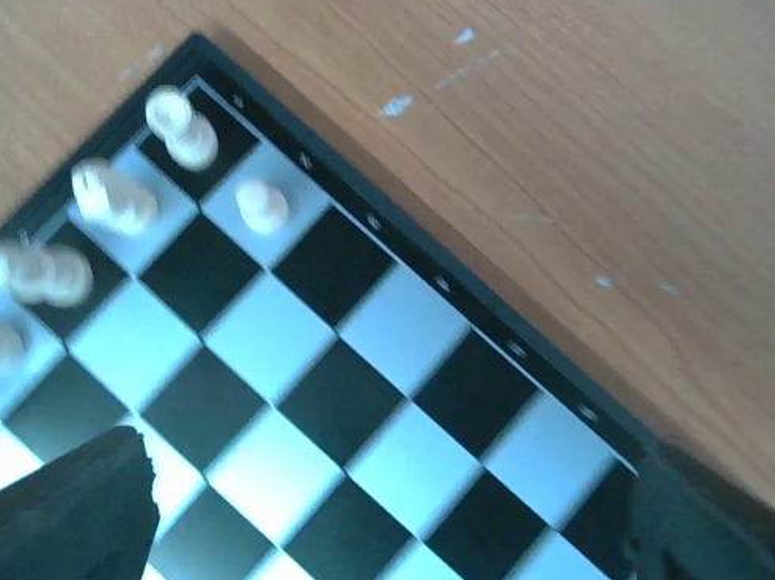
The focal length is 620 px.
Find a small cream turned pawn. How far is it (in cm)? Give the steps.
Pixel: (263, 208)
Edges: (240, 185), (280, 225)
Size in the image = sqrt((280 - 240)**2 + (225 - 185)**2) = 57 px
True size ~ 1.9 cm
Distance from the camera = focal length * true size / size in the image = 620 * 1.9 / 57 = 20.7 cm
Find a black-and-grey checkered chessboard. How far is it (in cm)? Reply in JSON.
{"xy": [376, 466], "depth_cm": 20.1}
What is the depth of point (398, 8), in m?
0.237
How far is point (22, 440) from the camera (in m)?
0.197
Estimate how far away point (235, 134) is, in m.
0.212
